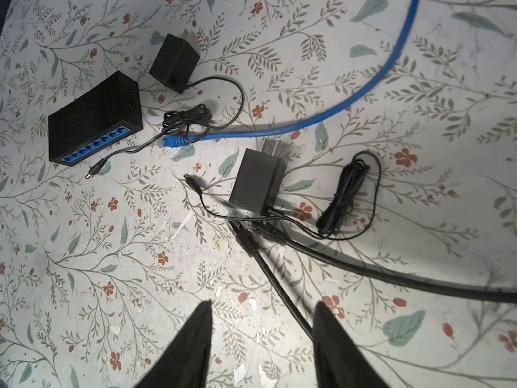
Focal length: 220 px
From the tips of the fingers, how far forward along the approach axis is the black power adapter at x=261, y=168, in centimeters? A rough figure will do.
About 11 centimeters.

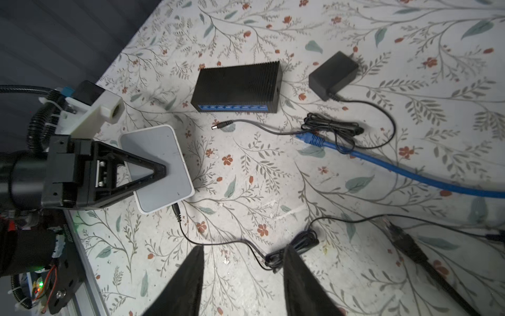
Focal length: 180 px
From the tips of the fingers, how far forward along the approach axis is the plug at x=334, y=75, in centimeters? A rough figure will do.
About 18 centimeters.

